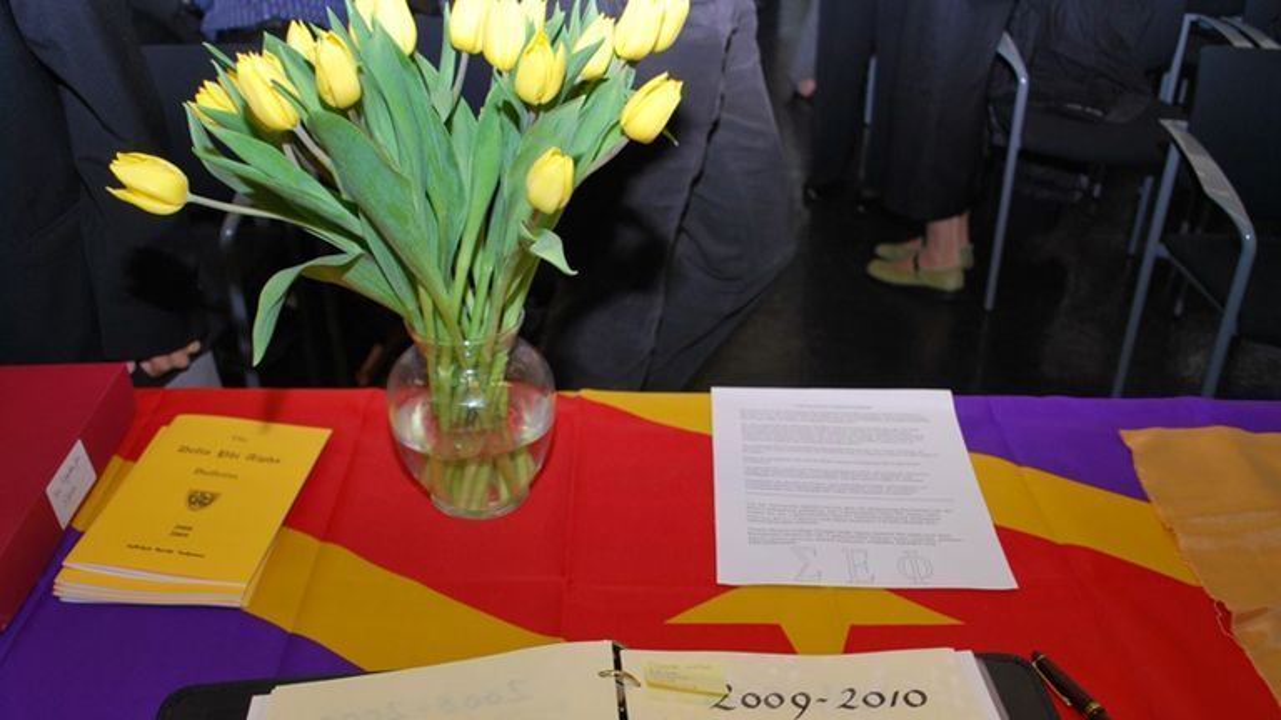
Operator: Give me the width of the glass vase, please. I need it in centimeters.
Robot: 14 centimeters
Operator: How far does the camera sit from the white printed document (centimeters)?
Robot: 138 centimeters
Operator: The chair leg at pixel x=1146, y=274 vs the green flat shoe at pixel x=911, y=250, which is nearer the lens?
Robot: the chair leg
